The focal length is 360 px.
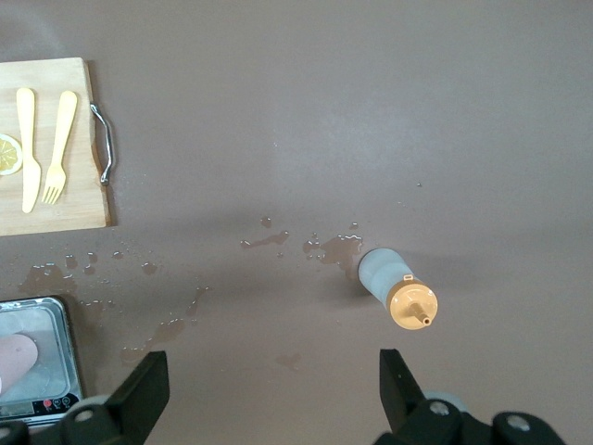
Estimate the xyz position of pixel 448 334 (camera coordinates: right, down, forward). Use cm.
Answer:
(23.8, 17.4, 56.4)

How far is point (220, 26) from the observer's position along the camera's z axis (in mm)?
503

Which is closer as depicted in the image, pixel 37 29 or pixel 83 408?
pixel 83 408

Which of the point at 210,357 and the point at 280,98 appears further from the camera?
the point at 210,357

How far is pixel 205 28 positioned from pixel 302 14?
13.9 centimetres

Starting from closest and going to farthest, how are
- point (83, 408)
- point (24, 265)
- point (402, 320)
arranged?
1. point (83, 408)
2. point (402, 320)
3. point (24, 265)

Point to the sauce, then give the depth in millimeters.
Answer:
(396,288), 400 millimeters

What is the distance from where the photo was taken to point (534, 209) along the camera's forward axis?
21.22 inches

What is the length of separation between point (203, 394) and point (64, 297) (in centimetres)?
26.6

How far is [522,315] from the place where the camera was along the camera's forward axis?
561 millimetres

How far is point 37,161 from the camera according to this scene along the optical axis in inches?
19.81

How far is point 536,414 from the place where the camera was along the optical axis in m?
0.583

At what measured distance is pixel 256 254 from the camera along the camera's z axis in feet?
1.789

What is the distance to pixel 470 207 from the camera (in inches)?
21.19

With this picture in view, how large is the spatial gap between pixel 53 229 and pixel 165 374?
484mm

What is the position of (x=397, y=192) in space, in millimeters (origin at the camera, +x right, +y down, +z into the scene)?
(148, -47, 535)

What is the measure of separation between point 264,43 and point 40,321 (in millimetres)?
516

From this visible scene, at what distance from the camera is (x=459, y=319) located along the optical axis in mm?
561
